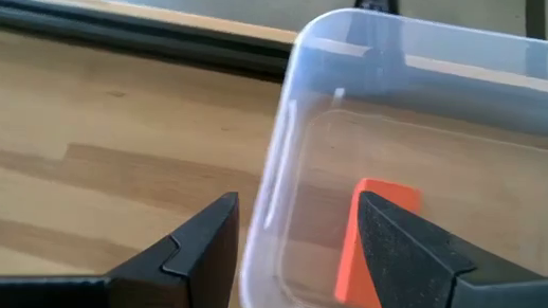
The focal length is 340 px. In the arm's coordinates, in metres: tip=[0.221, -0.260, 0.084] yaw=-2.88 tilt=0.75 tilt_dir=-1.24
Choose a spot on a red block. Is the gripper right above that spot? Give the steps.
Red block: pixel (354, 274)
Going straight down, the gripper lands at: (299, 242)
Error right in the picture: about 0.025 m
Error up in the picture: about -0.019 m
Picture right, in the arm's axes = (cos(yaw), sin(yaw)) = (cos(-2.88), sin(-2.88)) = (-0.966, -0.259)
Picture up, in the arm's axes = (-sin(yaw), cos(yaw)) = (0.259, -0.966)
Move = error right * picture right + error up * picture up = 0.025 * (-0.966, -0.259) + (-0.019) * (0.259, -0.966) = (-0.029, 0.012) m
New position = tip + move = (0.221, -0.260) + (-0.029, 0.012) = (0.192, -0.248) m
Distance to move = sqrt((-0.029)^2 + 0.012^2) = 0.031 m
Lined up (within 0.02 m)? 0.031 >= 0.02, so no
